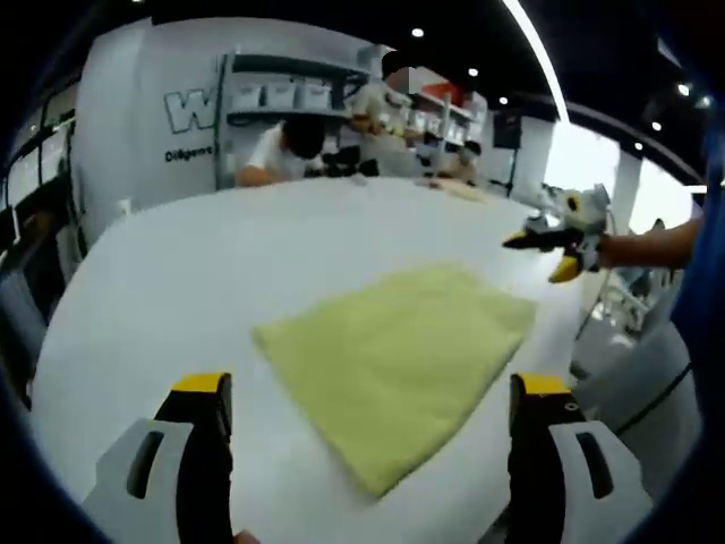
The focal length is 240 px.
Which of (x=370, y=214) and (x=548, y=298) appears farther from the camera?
(x=370, y=214)

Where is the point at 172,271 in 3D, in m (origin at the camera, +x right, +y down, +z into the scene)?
(-0.352, -0.002, 0.328)

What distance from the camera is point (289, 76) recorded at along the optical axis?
1963mm

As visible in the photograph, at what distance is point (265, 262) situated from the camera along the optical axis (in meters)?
0.39

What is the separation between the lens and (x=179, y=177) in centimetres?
175.2

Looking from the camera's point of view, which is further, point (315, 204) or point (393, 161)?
point (393, 161)

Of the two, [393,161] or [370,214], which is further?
[393,161]

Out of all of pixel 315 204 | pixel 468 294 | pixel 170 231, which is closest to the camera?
pixel 468 294

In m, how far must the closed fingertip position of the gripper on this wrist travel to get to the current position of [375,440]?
0.10

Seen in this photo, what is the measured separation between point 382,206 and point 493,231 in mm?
388

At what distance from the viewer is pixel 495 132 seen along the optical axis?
1803mm

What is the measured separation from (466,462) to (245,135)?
282.2cm

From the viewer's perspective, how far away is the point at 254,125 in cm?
201.2

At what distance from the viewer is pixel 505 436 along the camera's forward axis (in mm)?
167

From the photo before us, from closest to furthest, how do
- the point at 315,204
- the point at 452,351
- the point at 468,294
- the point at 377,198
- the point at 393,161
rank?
the point at 452,351 → the point at 468,294 → the point at 315,204 → the point at 377,198 → the point at 393,161

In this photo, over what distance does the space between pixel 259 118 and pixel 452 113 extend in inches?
118.21

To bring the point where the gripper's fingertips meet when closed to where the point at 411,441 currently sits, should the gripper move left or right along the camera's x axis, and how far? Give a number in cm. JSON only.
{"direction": "right", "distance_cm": 4.0}

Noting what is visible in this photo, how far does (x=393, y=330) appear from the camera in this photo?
289mm

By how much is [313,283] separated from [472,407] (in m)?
0.27

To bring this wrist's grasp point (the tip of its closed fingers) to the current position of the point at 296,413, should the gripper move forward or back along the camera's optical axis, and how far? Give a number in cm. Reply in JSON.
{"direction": "forward", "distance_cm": 5.7}

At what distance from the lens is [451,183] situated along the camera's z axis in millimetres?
1632

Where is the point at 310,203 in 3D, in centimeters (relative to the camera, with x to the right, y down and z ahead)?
(-18.4, -22.2, 73.5)

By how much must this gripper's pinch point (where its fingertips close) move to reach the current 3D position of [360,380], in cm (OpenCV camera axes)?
(-0.5, 5.6, 9.9)

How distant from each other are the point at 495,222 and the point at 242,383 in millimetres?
953

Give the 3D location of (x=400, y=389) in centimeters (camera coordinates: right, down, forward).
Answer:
(3.2, 11.5, 21.8)

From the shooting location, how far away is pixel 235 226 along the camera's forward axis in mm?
523

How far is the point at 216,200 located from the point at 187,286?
22.71 inches
